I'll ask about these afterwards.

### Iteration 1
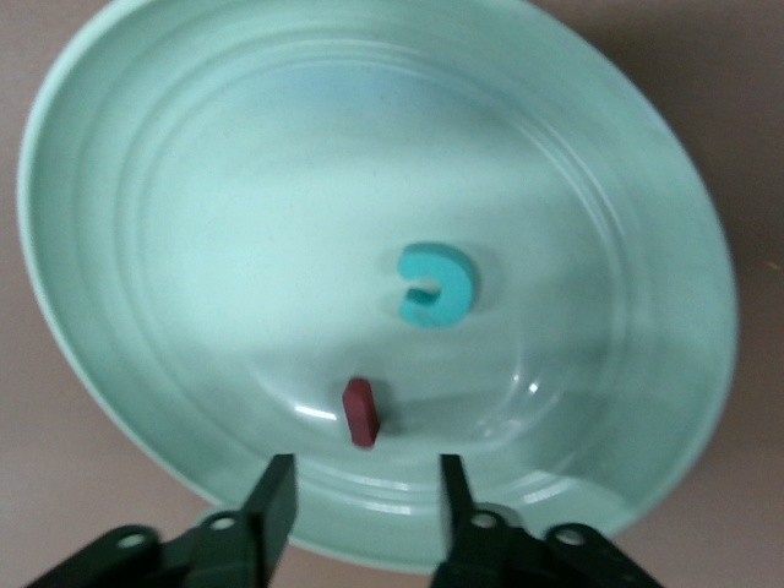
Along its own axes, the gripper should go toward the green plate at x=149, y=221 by 2.5 inches to the left and 3.4 inches up.

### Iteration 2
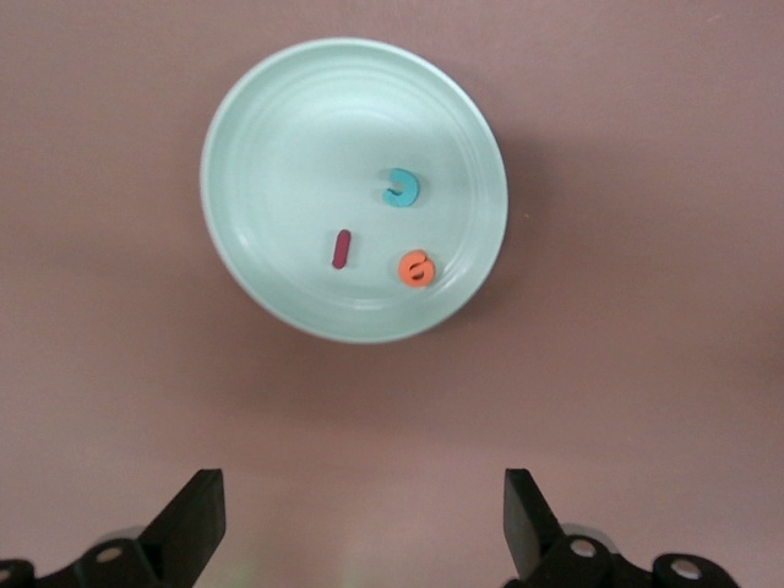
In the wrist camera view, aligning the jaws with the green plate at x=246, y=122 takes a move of 3.3 inches to the left and 6.3 inches up.
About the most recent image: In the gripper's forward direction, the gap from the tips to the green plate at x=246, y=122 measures 5.7 inches.
